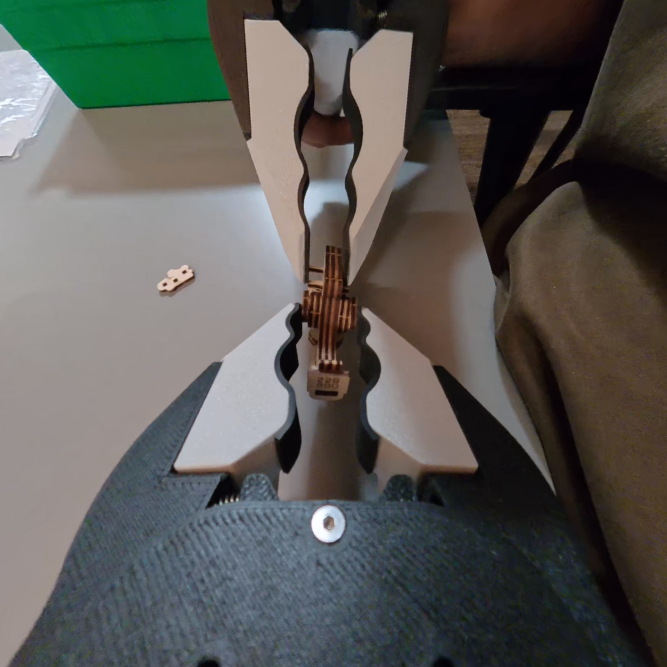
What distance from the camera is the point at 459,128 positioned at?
55.88 inches

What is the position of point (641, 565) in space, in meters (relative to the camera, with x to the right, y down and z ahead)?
(0.110, 0.083, 0.100)

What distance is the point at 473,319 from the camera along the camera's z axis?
0.617ft

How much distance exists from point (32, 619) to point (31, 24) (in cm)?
43.1

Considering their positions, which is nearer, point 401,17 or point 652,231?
point 401,17

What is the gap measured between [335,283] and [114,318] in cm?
17.0

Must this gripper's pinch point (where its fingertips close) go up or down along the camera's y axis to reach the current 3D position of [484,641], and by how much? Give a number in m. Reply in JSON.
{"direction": "down", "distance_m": 0.057}

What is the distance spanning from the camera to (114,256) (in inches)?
8.74

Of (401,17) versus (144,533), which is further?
(401,17)

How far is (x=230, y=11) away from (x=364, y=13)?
5.1 cm

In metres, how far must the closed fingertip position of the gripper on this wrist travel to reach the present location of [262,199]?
0.148

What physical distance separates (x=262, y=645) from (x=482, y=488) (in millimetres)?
48

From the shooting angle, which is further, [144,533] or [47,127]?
[47,127]

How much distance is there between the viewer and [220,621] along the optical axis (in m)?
0.040

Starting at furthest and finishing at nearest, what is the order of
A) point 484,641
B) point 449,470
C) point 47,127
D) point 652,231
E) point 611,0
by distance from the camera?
1. point 47,127
2. point 611,0
3. point 652,231
4. point 449,470
5. point 484,641

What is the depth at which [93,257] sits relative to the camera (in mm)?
222

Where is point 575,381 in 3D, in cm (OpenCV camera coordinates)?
(11.0, 2.2, 12.7)

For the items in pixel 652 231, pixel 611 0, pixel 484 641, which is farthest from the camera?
pixel 611 0

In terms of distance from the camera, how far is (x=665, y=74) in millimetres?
120

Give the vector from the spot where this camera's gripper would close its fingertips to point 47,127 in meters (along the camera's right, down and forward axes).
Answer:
(-0.303, -0.204, 0.143)

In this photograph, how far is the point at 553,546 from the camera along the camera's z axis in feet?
0.167

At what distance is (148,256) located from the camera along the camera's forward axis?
22.1 cm

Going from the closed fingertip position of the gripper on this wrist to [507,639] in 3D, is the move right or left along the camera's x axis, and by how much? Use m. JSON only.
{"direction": "right", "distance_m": 0.024}

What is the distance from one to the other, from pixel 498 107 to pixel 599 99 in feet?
0.405

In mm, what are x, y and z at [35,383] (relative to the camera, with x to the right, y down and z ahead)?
(-194, 32, 182)

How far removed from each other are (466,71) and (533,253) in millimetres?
191

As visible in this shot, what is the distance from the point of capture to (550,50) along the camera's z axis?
21.9 cm
